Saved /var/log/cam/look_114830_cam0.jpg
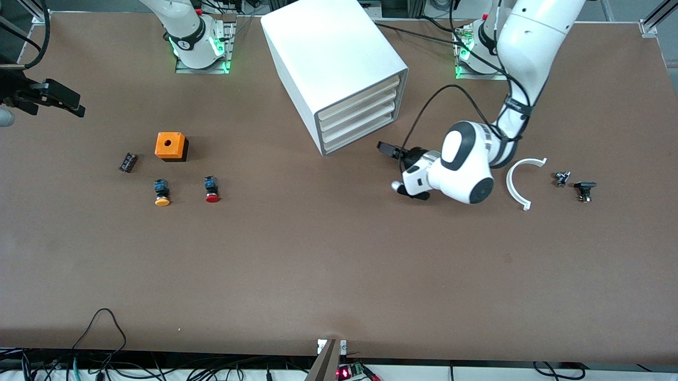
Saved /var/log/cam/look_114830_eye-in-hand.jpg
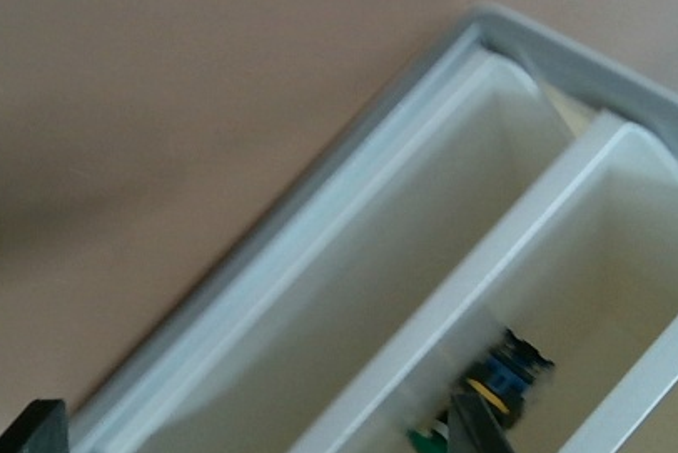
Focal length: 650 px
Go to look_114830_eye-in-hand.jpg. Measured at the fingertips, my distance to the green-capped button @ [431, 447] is 191 mm.
